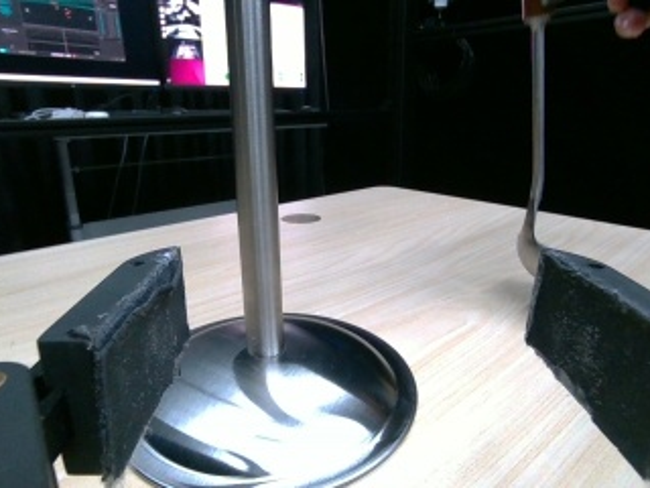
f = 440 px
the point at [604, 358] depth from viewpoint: 3.2 inches
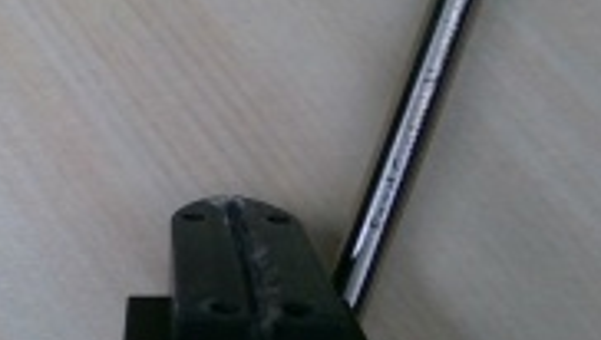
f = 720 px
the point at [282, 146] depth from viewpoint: 4.5 inches
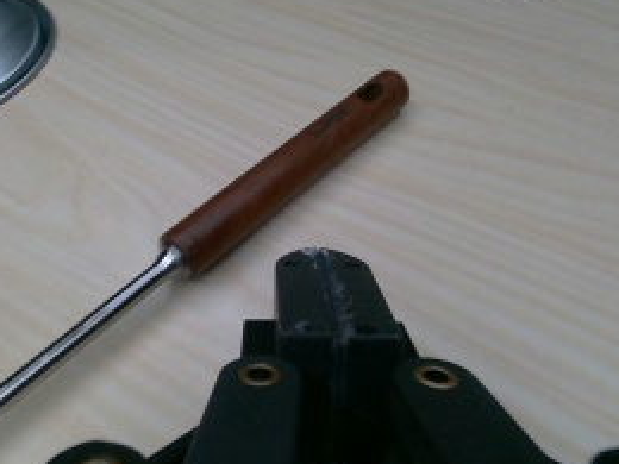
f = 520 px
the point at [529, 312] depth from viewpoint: 6.8 inches
